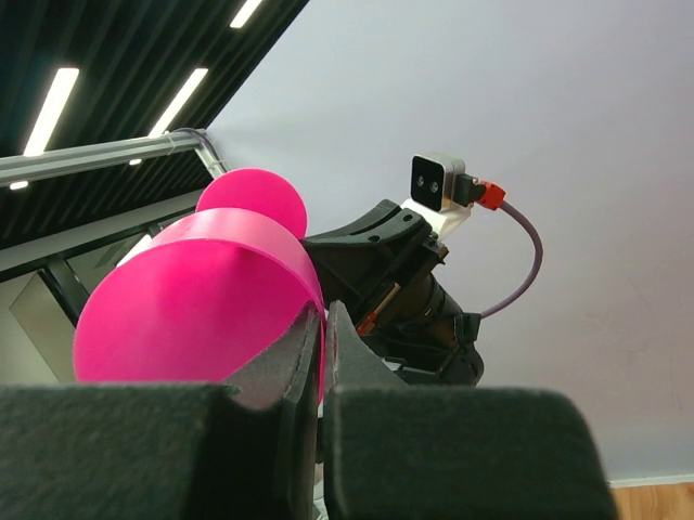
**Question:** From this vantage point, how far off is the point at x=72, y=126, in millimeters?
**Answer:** 2496 mm

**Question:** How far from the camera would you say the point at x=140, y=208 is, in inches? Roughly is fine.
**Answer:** 170 in

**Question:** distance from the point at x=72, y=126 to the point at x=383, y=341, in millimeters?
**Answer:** 2800 mm

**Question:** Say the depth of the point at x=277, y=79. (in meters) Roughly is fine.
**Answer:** 0.78 m

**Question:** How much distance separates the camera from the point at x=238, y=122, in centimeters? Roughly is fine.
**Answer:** 86 cm

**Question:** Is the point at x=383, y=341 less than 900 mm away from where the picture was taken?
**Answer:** yes

